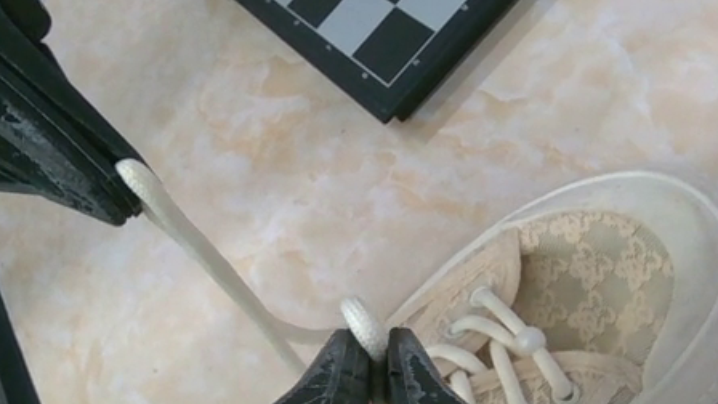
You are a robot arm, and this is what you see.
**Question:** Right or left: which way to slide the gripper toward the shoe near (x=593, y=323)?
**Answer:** Right

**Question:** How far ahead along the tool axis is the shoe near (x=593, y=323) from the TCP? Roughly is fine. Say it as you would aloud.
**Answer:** Fifty-four millimetres

